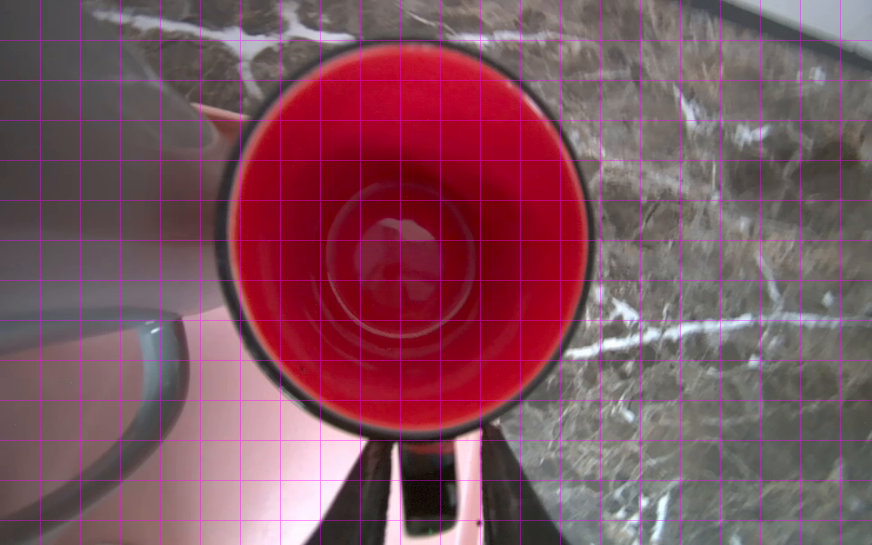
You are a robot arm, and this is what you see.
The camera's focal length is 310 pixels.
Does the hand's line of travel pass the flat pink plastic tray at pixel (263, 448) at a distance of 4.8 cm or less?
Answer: no
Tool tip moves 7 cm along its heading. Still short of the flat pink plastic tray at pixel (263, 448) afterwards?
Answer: no
